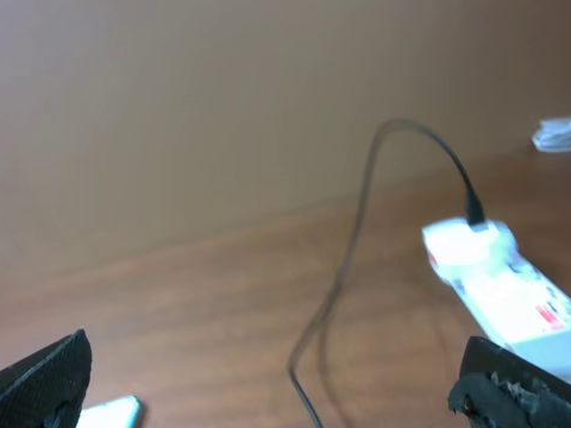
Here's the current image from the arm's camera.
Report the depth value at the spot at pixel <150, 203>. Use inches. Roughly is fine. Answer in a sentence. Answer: Seen from the camera, the spot at pixel <150, 203> lies at a depth of 25 in.
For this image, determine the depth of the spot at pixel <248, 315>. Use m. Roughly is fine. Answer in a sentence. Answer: The distance from the camera to the spot at pixel <248, 315> is 0.44 m.
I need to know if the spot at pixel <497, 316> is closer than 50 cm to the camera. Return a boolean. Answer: True
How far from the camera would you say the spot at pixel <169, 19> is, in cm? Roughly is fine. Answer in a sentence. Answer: In this image, the depth of the spot at pixel <169, 19> is roughly 52 cm.
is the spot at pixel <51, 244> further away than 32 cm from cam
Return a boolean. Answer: True
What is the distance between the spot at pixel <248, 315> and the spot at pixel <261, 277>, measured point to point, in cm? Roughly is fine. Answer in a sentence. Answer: Taking depth into account, the spot at pixel <248, 315> and the spot at pixel <261, 277> are 7 cm apart.
